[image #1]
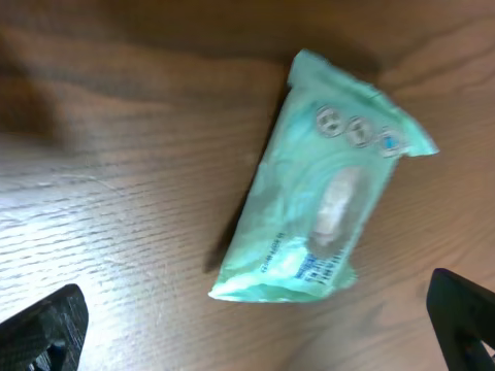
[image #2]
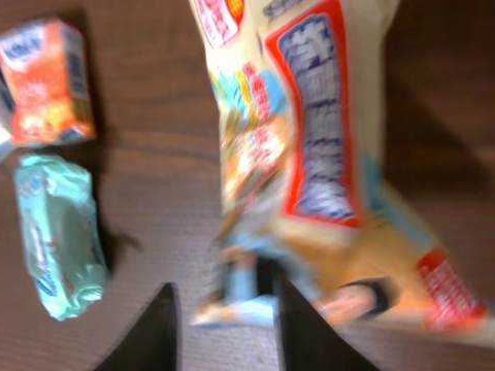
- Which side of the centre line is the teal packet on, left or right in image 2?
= left
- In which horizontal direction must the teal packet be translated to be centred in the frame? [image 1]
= left
